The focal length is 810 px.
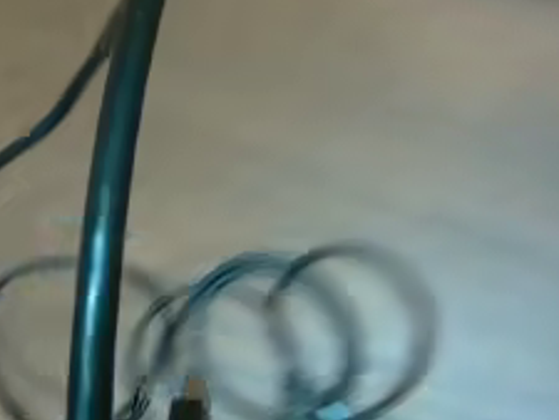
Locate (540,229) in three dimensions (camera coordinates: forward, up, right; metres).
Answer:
(0.483, -0.010, 0.138)

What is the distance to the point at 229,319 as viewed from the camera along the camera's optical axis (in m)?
0.477

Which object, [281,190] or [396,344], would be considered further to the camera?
[281,190]

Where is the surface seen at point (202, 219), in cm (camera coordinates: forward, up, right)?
(49.8, -0.6, -4.9)

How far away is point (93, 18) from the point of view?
0.550 meters

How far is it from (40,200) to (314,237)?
0.176 meters

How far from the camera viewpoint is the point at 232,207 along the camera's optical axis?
1.637 feet

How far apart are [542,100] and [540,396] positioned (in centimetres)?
16.8

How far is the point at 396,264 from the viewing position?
0.481 metres

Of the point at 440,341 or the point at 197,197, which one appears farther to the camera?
the point at 197,197

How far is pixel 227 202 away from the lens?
0.500 meters

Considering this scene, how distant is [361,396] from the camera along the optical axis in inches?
18.11

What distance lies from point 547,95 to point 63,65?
0.995 ft

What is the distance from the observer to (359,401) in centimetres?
46.0

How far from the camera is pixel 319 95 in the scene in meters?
0.518

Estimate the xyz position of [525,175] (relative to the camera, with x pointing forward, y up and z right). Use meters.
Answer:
(0.493, 0.020, 0.134)

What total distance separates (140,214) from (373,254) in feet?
0.463

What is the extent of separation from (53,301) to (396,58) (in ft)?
0.855

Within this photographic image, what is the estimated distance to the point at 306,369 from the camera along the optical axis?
1.529 ft

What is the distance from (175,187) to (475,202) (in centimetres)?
17.4
